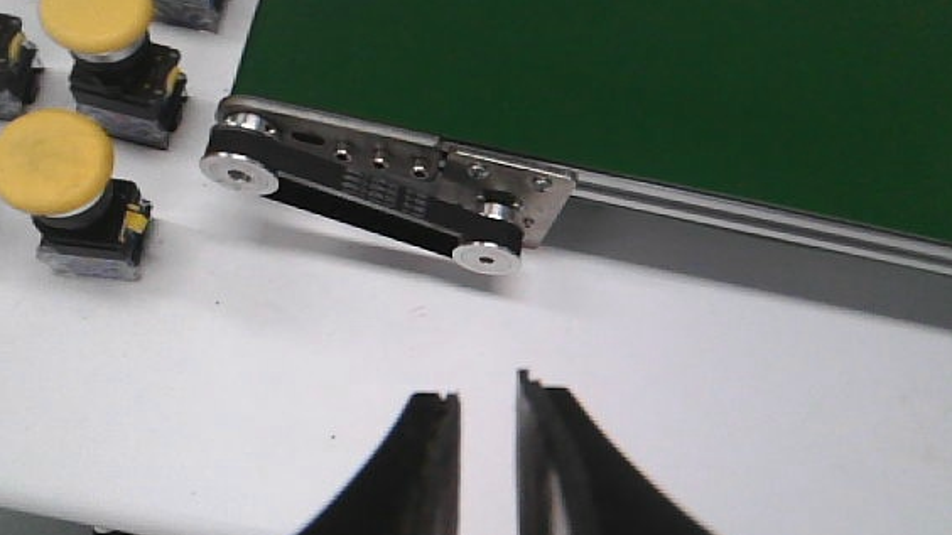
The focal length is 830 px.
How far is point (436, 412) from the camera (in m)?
0.11
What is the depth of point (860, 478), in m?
0.35
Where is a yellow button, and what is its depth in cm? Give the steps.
Location: (51, 159)
Edge pixels: (50, 110), (50, 215)
Size in the image = 215 − 110 = 105 px
True size ≈ 3.6 cm
Depth = focal length × true size / size in the image = 830 × 3.6 / 105 = 28.5 cm
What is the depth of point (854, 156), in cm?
32.4
